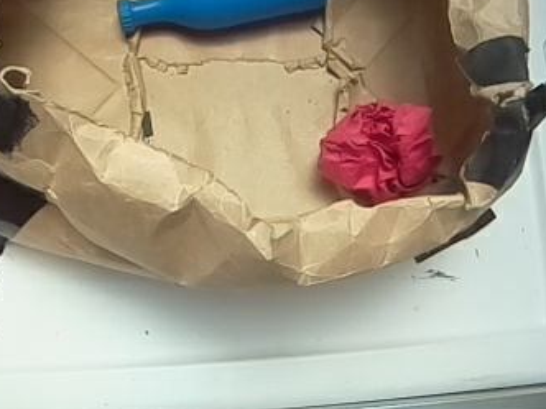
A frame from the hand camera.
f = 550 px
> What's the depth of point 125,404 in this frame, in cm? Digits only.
26.7
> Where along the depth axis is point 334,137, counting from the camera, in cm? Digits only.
28.5
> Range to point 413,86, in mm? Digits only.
321
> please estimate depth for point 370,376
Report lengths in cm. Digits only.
29.4
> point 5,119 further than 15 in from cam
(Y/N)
N
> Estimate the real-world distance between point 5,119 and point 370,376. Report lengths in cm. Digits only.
22.1
